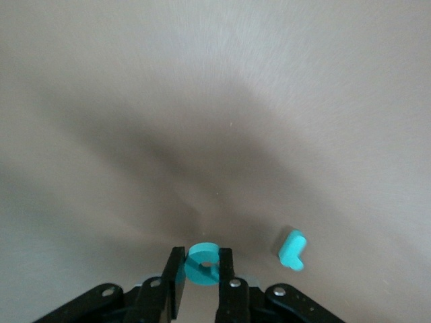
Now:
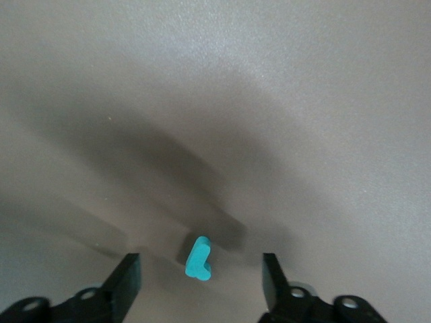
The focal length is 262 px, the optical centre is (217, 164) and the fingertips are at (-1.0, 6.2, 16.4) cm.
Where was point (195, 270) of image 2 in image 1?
[289, 260]
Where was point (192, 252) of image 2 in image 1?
[287, 244]
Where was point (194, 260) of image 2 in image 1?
[289, 251]
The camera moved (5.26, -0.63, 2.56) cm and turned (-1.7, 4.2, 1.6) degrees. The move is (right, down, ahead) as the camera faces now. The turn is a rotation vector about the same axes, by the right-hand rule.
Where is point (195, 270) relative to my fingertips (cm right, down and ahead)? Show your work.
Match in image 1: (289, 260)
Lens distortion: small
Corrected for the turn = (289, 260) rotated by (1.7, -4.2, -1.6) degrees = (271, 248)
Parallax in x = 271 - 195 = 76 px
Pixels from centre = 271 - 217 = 54 px
Depth = (focal length * move right - pixels from centre * move ahead) / parallax = (262 * 5.26 - 54 * 2.56) / 76 = (1378.12 - 138.24) / 76 = 1239.88 / 76 = 16.3 cm
Right of the camera = (x - centre x) * depth / focal length = (195 - 217) * 16.3 / 262 = -1.4 cm
Down from the camera = (y - centre y) * depth / focal length = (270 - 164) * 16.3 / 262 = 6.6 cm
Offset = (right, down, depth) - fingertips = (-1.4, 6.6, 16.3) - (-1.0, 6.2, 16.4) = (-0.4, 0.4, -0.1) cm
Would closing now pinch that exact spot? yes
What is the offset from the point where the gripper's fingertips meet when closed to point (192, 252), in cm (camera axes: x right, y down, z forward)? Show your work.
Match in image 1: (287, 244)
Lens distortion: small
Corrected for the turn = (287, 244) rotated by (1.7, -4.2, -1.6) degrees = (268, 233)
Parallax in x = 268 - 192 = 76 px
Pixels from centre = 268 - 217 = 51 px
Depth = (focal length * move right - pixels from centre * move ahead) / parallax = (262 * 5.26 - 51 * 2.56) / 76 = (1378.12 - 130.56) / 76 = 1247.56 / 76 = 16.4 cm
Right of the camera = (x - centre x) * depth / focal length = (192 - 217) * 16.4 / 262 = -1.6 cm
Down from the camera = (y - centre y) * depth / focal length = (252 - 164) * 16.4 / 262 = 5.5 cm
Offset = (right, down, depth) - fingertips = (-1.6, 5.5, 16.4) - (-1.0, 6.2, 16.4) = (-0.6, -0.7, 0.0) cm
Would closing now pinch that exact spot? yes
